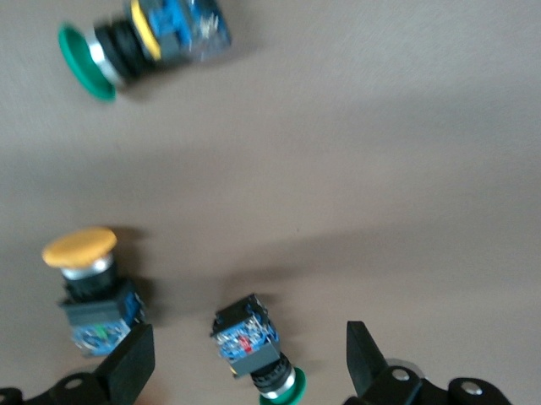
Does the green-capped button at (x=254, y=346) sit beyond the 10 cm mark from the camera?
yes
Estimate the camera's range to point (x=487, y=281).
24.6 cm
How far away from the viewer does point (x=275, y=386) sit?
22.7 cm
